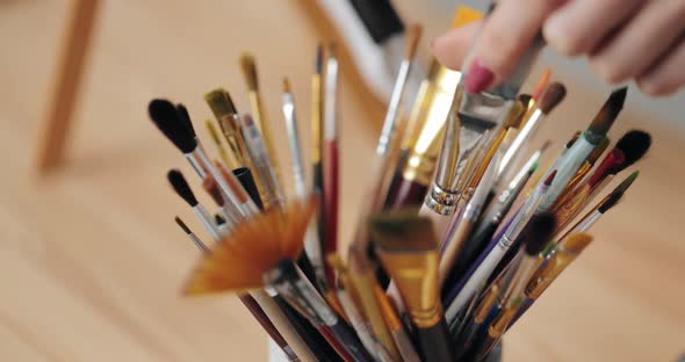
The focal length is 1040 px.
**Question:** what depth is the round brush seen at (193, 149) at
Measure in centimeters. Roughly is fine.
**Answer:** about 39 centimeters

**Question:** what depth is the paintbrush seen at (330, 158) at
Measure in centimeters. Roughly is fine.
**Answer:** about 40 centimeters

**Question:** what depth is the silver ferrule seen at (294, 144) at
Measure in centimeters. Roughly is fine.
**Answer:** about 41 centimeters

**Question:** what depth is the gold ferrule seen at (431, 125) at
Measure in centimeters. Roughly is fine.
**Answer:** about 42 centimeters

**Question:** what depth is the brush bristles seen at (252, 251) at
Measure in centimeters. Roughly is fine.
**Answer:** about 34 centimeters

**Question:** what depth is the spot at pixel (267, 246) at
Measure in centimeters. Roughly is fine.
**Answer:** about 35 centimeters

